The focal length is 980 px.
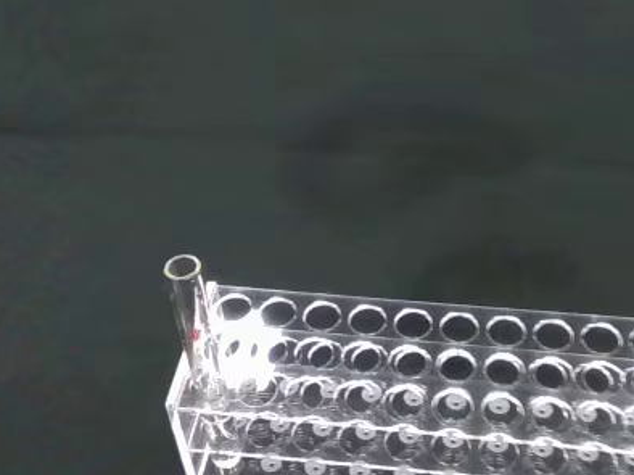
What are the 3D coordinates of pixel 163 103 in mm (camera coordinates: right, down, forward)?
(-119, -104, 770)

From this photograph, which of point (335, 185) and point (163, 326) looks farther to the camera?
point (335, 185)

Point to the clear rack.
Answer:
(435, 403)

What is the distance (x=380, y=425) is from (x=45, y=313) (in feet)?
0.805

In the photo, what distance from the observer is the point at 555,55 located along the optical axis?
0.781 meters

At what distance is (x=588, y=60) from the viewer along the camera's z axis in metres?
0.773

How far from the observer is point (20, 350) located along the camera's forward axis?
0.609 m

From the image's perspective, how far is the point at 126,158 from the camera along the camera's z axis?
0.727m

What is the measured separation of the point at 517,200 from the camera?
2.191ft

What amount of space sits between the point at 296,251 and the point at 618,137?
10.00 inches

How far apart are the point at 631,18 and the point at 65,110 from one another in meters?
0.466

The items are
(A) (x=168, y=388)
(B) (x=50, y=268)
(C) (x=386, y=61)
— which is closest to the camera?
(A) (x=168, y=388)

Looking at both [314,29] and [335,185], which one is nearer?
[335,185]

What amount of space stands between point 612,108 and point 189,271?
0.410 metres

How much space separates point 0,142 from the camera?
29.54 inches

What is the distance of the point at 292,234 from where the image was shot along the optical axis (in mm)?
661

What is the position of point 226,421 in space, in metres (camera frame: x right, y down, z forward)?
(-0.045, 0.092, 0.499)

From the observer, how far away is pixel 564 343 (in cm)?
51.3
